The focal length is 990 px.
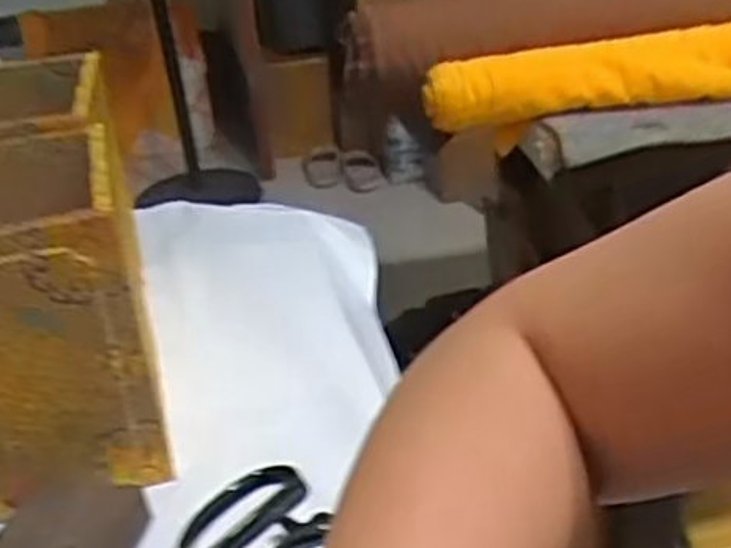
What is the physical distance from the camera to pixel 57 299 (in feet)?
1.734

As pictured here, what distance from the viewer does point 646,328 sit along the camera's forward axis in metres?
0.324

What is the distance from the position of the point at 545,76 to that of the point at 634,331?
71.9cm

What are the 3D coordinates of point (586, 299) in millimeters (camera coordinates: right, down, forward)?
(77, 9, 344)

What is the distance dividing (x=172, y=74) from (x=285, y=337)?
2.246m

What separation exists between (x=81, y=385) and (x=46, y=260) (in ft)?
0.260

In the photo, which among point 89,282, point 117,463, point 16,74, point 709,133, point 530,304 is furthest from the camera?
point 709,133

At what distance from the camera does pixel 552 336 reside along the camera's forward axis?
34.4 centimetres

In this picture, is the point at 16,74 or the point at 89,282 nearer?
the point at 89,282

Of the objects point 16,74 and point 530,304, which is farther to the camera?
point 16,74

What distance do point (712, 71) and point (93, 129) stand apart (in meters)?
0.679

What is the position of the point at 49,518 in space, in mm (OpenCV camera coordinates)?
(-172, 133, 540)

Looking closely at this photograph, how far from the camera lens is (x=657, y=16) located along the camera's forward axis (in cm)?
114.4

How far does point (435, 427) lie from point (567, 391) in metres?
0.047

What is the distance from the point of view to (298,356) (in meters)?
0.778

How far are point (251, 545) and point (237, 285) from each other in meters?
0.315

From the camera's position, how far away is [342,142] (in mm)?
2844

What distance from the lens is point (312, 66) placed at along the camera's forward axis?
2.740 meters

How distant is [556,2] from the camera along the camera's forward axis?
1.078m

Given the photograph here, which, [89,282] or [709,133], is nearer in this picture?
[89,282]

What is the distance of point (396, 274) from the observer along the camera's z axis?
7.257ft

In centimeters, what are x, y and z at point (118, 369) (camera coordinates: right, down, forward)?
(-13.8, 5.4, 55.8)

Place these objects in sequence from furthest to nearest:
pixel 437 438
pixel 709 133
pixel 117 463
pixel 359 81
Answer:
pixel 359 81 > pixel 709 133 > pixel 117 463 > pixel 437 438
